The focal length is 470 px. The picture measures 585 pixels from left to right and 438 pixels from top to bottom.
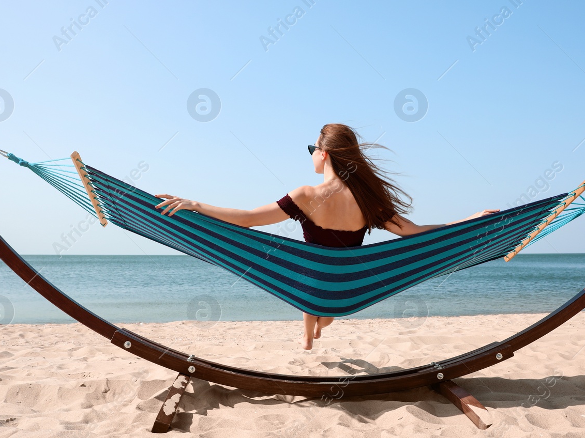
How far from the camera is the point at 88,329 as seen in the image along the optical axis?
549cm

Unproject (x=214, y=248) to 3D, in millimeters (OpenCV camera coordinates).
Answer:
(-394, 151, 2413)

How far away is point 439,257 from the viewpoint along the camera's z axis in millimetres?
2552

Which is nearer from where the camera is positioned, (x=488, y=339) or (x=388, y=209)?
(x=388, y=209)

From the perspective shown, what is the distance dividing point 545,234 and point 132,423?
2526mm

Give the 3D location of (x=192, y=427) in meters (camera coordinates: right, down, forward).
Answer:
(-0.44, 0.93, 2.14)

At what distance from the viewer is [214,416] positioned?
2.26m

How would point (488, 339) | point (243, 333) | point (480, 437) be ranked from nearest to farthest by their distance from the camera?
point (480, 437) < point (488, 339) < point (243, 333)

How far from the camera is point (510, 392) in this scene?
2.56 meters

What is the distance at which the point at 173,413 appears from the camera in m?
2.12

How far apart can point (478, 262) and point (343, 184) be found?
3.64ft

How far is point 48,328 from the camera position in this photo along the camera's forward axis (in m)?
5.20

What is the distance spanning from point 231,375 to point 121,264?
22218 millimetres

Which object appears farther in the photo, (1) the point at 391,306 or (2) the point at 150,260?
(2) the point at 150,260

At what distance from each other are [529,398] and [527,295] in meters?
10.3

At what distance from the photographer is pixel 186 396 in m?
2.48

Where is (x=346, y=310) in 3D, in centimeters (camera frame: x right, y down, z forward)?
(29, 48, 250)

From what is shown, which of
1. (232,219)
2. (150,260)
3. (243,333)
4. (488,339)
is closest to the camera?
(232,219)

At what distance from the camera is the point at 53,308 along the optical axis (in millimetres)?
8300

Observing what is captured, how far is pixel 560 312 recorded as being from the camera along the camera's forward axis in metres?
2.50

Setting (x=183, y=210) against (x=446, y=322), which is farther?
(x=446, y=322)

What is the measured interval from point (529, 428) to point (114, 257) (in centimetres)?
2951

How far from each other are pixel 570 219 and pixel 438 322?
149 inches
